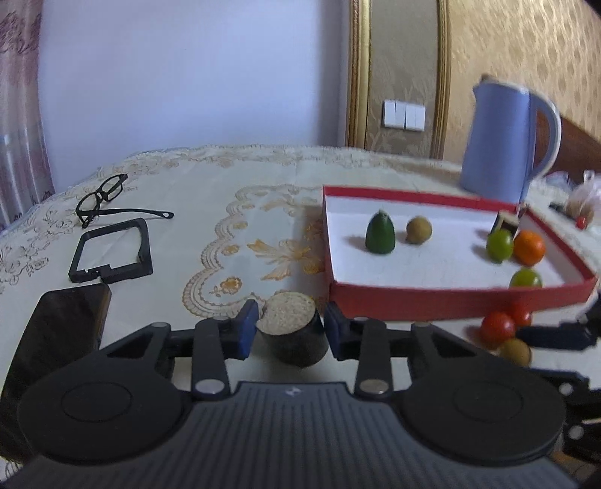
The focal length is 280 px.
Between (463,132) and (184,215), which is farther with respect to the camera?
(463,132)

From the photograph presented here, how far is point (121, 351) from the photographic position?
7.5cm

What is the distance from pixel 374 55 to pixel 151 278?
0.932 m

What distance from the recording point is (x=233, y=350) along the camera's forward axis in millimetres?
95

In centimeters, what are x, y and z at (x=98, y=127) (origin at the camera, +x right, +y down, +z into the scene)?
(-73.4, -41.5, 80.4)

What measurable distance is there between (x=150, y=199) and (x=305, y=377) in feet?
1.156

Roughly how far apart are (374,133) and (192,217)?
773 mm

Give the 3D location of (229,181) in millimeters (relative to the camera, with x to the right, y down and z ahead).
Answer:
(-105, -94, 447)

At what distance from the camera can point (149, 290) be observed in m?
0.210

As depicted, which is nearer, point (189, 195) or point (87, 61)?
point (189, 195)

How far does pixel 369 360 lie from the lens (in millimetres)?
72

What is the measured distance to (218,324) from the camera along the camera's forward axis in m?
0.097

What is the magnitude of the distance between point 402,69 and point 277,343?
998mm

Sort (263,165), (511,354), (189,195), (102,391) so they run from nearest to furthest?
(102,391) < (511,354) < (189,195) < (263,165)

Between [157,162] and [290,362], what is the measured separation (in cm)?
58.0

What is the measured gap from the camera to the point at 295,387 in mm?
61

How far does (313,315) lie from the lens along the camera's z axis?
0.433 feet

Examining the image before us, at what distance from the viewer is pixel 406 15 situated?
693 millimetres

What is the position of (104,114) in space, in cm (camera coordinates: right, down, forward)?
(-69.6, -45.7, 78.7)

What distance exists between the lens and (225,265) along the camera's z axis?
0.245m

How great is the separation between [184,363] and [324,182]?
36.1 cm

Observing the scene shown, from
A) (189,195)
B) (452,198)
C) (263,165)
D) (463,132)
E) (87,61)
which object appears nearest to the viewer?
(452,198)

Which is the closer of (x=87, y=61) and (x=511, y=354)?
(x=511, y=354)
